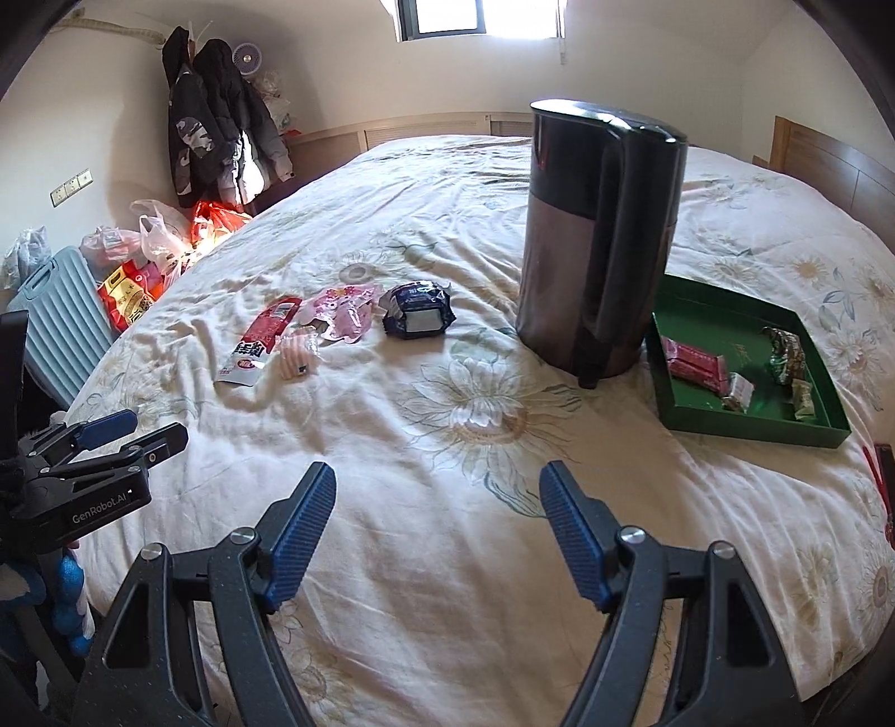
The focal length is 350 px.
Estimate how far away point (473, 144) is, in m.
1.085
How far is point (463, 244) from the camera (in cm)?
46.4
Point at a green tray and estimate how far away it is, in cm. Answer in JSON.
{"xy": [713, 319], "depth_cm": 34.3}
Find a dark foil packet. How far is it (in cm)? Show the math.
Pixel: (418, 308)
Edges: (384, 316), (449, 303)
Span in the image = sqrt((449 - 384)^2 + (316 - 303)^2) = 66 px
Actual span: about 6.7 cm
Distance = focal length * actual span / span in the image = 350 * 6.7 / 66 = 35.5 cm
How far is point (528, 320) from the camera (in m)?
0.332
